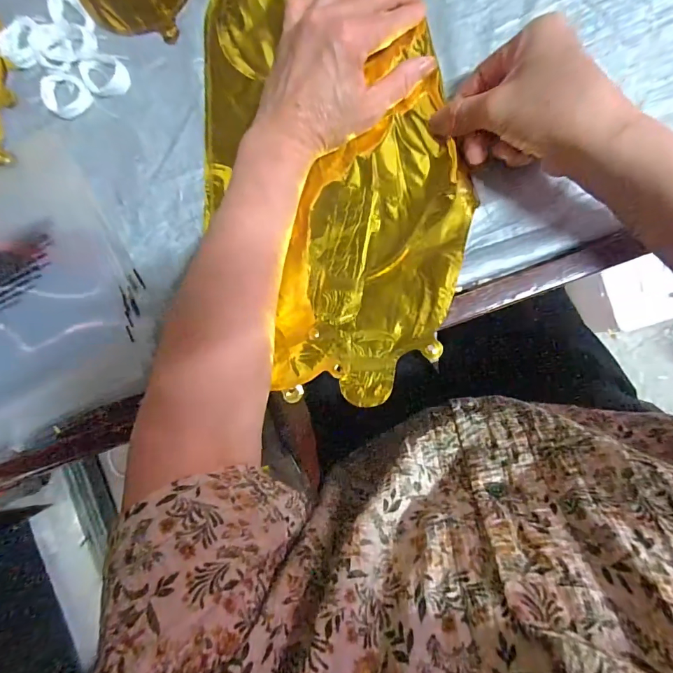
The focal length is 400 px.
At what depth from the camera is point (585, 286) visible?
0.884 meters

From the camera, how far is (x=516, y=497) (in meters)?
0.253

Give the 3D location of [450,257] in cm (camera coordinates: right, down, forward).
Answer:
(8.8, -6.1, 31.1)

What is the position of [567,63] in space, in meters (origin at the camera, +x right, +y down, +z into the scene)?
(0.136, -0.161, 0.236)

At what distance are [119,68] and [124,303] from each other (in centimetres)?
20.6

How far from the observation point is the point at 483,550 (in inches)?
8.71

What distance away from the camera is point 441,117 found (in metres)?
0.313

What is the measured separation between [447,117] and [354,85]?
76 mm

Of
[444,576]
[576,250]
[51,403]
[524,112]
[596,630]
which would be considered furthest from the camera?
[51,403]

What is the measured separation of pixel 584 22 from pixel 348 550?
16.54 inches

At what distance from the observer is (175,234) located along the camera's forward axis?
0.346 meters

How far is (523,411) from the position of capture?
322 mm

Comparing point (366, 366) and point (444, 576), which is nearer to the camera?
point (444, 576)

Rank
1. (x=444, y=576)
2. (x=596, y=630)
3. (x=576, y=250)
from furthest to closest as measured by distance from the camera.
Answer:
(x=576, y=250) → (x=444, y=576) → (x=596, y=630)

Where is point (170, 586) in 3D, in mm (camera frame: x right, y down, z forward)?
(-76, 115, 183)

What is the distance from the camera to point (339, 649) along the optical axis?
0.592ft

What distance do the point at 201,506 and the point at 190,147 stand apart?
29.0 cm

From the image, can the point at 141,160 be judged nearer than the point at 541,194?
No

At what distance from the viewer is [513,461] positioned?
281mm

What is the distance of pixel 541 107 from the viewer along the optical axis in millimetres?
245

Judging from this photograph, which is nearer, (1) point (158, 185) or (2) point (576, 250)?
(2) point (576, 250)

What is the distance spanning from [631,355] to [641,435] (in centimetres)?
85.9

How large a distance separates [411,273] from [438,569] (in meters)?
0.203
